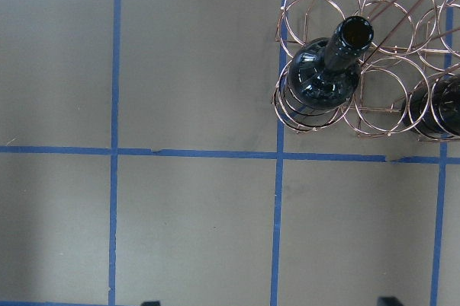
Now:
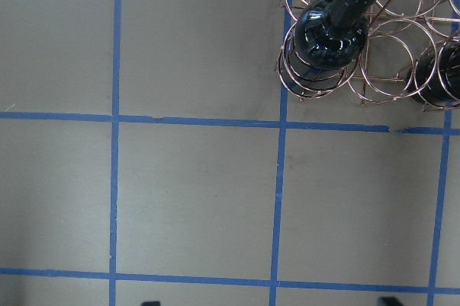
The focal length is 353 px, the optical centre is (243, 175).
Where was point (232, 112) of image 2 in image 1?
[229, 143]
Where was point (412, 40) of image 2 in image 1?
[405, 74]
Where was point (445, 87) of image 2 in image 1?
[438, 122]
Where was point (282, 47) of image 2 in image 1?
[277, 83]
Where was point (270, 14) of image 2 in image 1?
[266, 48]
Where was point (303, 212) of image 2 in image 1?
[302, 242]
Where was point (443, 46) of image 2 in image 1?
[436, 82]
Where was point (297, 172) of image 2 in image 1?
[295, 202]
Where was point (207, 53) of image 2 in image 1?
[204, 87]
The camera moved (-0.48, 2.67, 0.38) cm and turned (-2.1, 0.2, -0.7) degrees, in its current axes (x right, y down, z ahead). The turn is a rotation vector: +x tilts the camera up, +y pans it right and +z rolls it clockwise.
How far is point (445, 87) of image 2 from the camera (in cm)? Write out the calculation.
Same point in image 1: (438, 122)
Lens distortion: small
Without the rotation = (438, 122) rotated by (2.1, -0.2, 0.7) degrees = (438, 111)
Disparity in y = 111 - 87 = 24 px
Pixels from centre = 111 - 175 = -64 px
Depth = (focal length * move down - pixels from centre * move ahead) / disparity = (353 * 2.67 - (-64) * 0.38) / 24 = (942.51 - (-24.32)) / 24 = 966.83 / 24 = 40.3 cm
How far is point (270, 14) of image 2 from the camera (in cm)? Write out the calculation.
Same point in image 1: (266, 48)
Lens distortion: small
Without the rotation = (266, 48) rotated by (2.1, -0.2, 0.7) degrees = (267, 34)
Disparity in y = 34 - 14 = 20 px
Pixels from centre = 34 - 175 = -141 px
Depth = (focal length * move down - pixels from centre * move ahead) / disparity = (353 * 2.67 - (-141) * 0.38) / 20 = (942.51 - (-53.58)) / 20 = 996.09 / 20 = 49.8 cm
